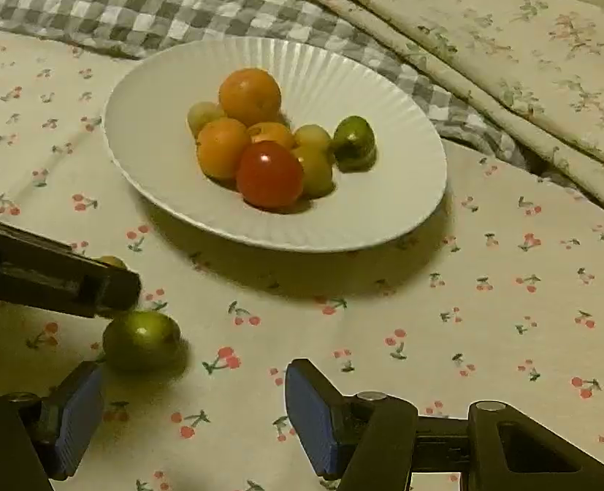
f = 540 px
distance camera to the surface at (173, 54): 362 mm
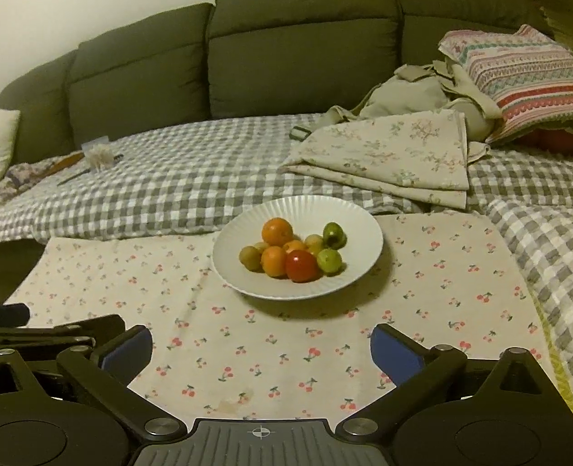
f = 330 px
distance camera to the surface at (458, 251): 386 mm
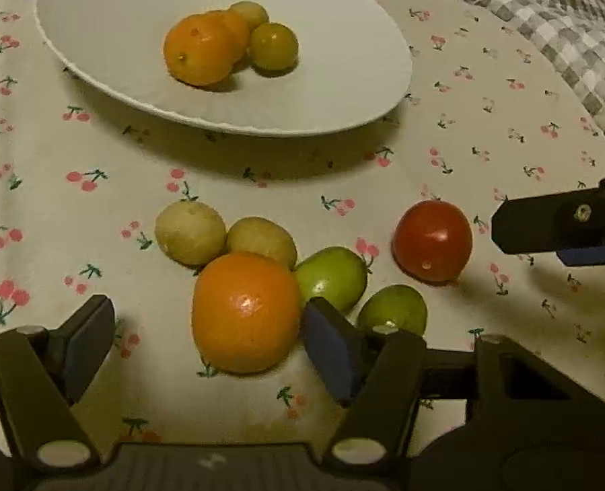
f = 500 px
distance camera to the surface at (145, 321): 176 mm
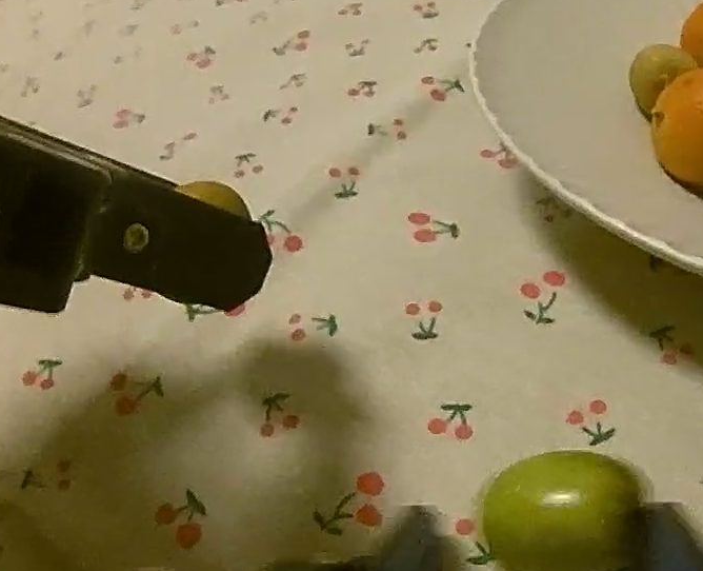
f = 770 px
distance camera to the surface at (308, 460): 184 mm
